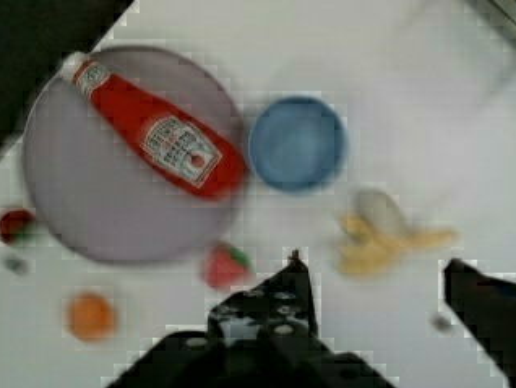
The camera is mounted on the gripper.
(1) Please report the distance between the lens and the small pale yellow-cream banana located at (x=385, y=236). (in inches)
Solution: Depth: 22 inches.
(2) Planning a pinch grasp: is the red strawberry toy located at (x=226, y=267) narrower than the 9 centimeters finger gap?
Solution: Yes
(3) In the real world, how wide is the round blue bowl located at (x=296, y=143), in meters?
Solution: About 0.11 meters across.
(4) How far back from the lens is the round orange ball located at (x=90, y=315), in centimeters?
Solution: Its depth is about 55 centimeters.
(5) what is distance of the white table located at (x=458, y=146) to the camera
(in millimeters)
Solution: The depth is 574 millimeters.
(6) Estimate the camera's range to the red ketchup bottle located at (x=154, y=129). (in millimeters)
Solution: Estimated at 532 millimeters.
